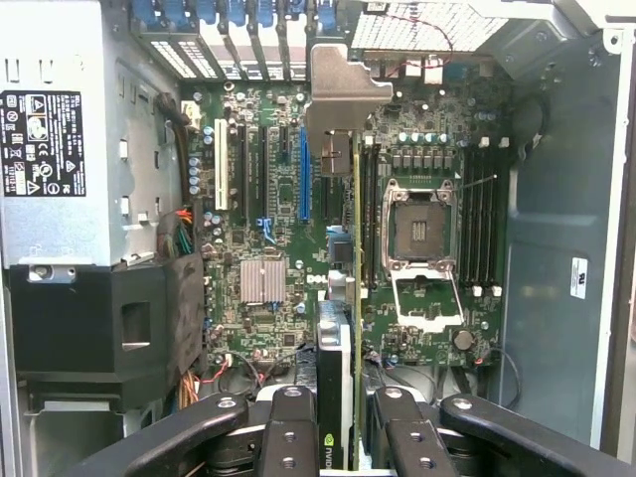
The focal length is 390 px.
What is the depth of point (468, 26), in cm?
29.8
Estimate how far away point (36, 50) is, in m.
0.235
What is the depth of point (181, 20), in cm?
26.5
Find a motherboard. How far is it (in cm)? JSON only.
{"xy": [274, 240], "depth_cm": 39.5}
